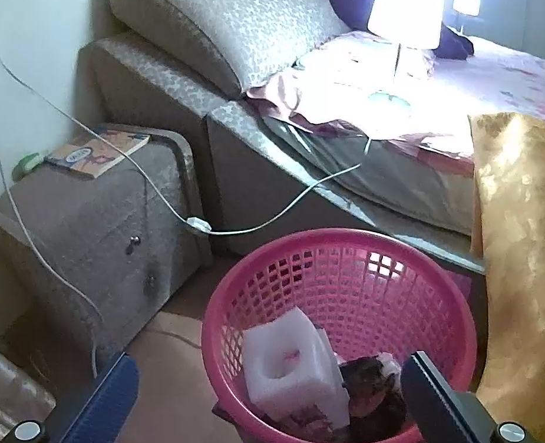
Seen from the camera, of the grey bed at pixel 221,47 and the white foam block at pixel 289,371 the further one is the grey bed.
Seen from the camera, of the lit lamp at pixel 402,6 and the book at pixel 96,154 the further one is the book.
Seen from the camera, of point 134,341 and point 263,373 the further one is point 134,341.
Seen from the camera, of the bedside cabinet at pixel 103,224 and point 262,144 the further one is point 262,144.
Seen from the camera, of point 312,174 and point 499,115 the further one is point 312,174.
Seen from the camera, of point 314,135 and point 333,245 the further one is point 314,135.
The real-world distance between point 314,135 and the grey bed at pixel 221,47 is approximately 32 centimetres.
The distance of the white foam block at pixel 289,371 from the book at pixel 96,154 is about 76 centimetres.
